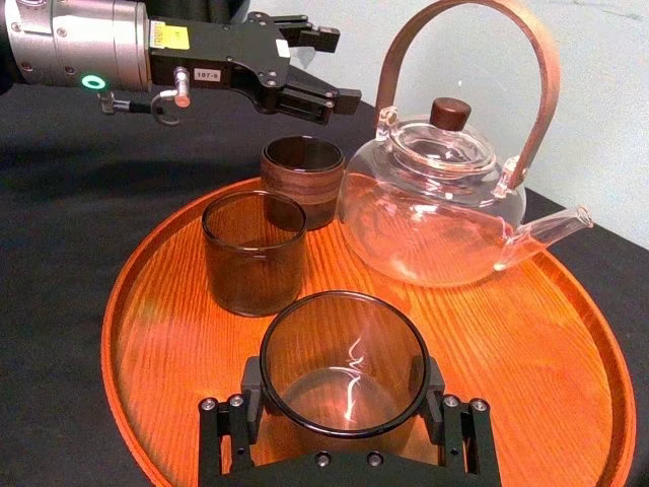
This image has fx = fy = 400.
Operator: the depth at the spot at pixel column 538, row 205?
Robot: Close to 43.6 cm.
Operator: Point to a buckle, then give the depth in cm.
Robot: The camera can't see the buckle from here.
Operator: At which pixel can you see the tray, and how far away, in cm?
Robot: column 527, row 356, 26.2 cm
